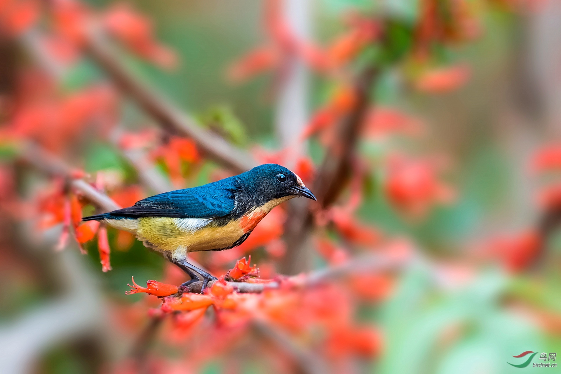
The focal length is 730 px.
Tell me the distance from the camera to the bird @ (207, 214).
262 millimetres
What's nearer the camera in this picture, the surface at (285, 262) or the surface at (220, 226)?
the surface at (220, 226)
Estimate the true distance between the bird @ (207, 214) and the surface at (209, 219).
2 millimetres
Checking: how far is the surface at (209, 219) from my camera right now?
261 millimetres
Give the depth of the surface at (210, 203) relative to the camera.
265 millimetres
